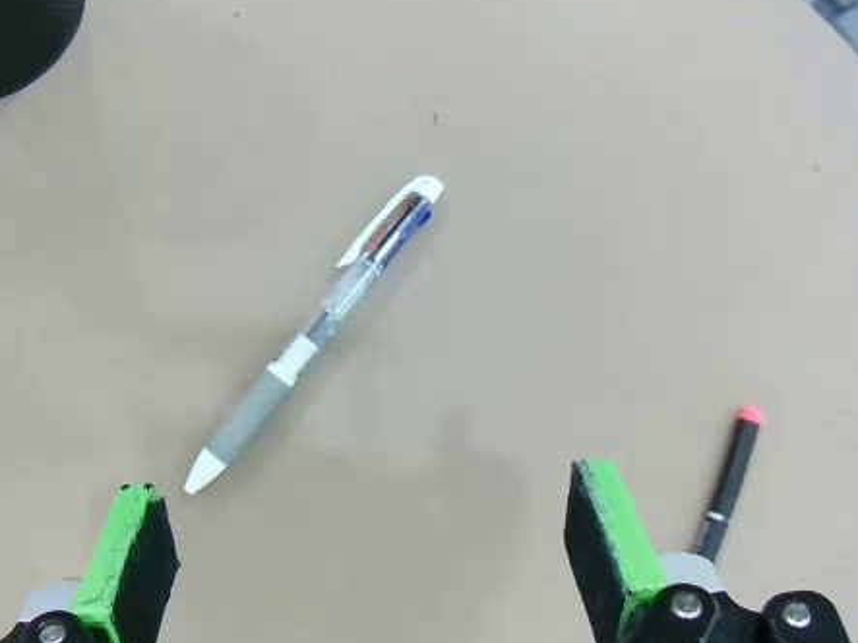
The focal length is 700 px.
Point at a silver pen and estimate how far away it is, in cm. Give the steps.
Location: (367, 258)
Edges: (184, 490), (433, 176)
Span in the image = sqrt((433 - 184)^2 + (490 - 176)^2) = 401 px
True span ≈ 14.5 cm
Distance = focal length * true span / span in the image = 700 * 14.5 / 401 = 25.3 cm
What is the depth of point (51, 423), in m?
0.231
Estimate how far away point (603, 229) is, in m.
0.267
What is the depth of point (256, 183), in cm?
24.9
